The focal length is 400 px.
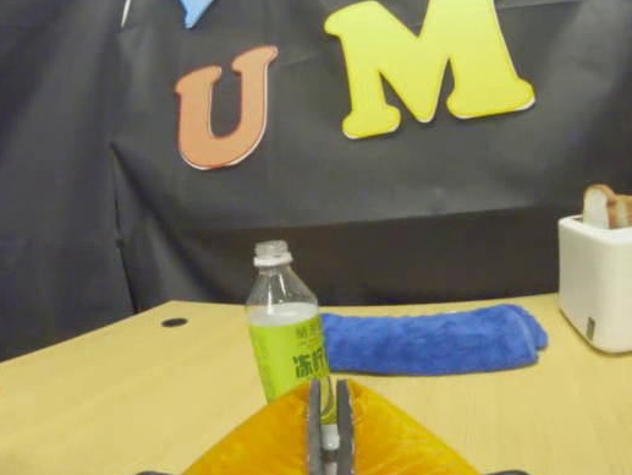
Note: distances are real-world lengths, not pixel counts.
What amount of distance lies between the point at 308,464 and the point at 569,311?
1.785ft

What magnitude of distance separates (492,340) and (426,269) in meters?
0.23

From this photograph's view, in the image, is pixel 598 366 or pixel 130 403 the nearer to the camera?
pixel 598 366

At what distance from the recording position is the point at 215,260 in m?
0.90

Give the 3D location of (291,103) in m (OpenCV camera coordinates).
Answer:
(-0.052, -0.312, 0.768)

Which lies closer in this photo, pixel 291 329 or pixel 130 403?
pixel 291 329

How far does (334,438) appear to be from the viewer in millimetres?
105

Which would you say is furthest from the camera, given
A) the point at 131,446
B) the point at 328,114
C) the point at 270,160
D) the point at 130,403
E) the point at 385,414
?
the point at 270,160

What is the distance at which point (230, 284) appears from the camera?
0.89m

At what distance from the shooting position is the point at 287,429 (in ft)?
0.36

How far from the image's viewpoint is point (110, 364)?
1.833ft

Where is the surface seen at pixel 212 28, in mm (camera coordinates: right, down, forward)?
(-281, -613, 872)

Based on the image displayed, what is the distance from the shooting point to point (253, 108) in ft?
2.68

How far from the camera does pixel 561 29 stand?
465 mm

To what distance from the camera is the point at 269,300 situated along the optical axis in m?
0.31

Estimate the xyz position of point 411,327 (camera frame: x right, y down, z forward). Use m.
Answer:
(0.139, 0.152, 0.556)

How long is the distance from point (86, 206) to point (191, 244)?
0.33 meters

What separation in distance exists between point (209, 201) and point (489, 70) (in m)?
0.66

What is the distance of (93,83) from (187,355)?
0.92 meters

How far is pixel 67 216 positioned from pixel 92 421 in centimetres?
69.1

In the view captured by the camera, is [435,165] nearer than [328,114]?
Yes

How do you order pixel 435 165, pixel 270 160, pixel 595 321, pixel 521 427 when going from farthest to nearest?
pixel 270 160, pixel 435 165, pixel 595 321, pixel 521 427

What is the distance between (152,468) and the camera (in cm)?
29.3
